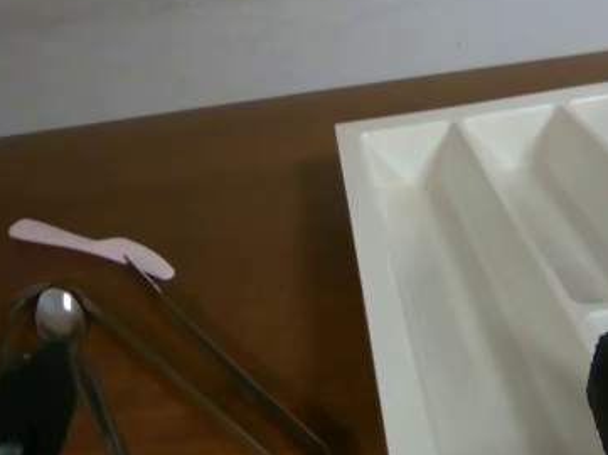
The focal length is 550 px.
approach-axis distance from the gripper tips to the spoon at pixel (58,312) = 7.8 inches
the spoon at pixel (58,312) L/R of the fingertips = Left
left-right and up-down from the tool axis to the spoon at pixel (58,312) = 6.9 inches left / 6.2 inches down
